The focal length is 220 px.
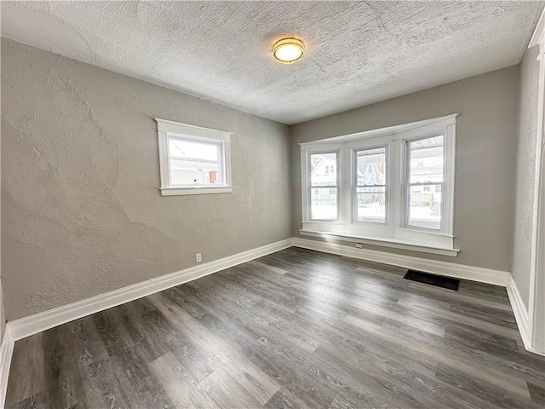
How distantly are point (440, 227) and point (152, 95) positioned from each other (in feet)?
14.3

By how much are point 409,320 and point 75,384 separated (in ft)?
8.87

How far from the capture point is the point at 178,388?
1.43 meters

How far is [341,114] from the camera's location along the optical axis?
4016mm

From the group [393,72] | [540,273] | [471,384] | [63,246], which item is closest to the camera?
[471,384]

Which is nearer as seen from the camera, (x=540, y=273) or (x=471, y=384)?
(x=471, y=384)

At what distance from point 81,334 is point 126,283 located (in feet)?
2.11

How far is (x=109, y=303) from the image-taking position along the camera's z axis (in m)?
2.46

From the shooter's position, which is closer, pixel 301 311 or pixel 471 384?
pixel 471 384

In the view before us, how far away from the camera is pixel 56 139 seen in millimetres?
2129

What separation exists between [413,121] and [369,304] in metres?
2.70

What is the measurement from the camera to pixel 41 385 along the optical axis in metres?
1.48

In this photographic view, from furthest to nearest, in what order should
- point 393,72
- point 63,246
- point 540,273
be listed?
point 393,72, point 63,246, point 540,273

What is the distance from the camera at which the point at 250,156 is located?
4.01 meters

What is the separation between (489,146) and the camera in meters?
2.73

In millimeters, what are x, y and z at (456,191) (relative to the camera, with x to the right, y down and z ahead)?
(2501, -179, 2980)

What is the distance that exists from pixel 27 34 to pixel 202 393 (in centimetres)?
314

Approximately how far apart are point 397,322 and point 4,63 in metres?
4.18

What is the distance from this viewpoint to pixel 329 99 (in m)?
3.39

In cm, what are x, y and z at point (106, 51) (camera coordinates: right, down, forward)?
(-159, -147, 212)

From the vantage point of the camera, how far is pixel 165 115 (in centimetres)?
290

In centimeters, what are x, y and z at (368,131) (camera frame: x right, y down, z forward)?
(163, -124, 373)

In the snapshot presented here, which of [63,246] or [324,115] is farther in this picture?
[324,115]
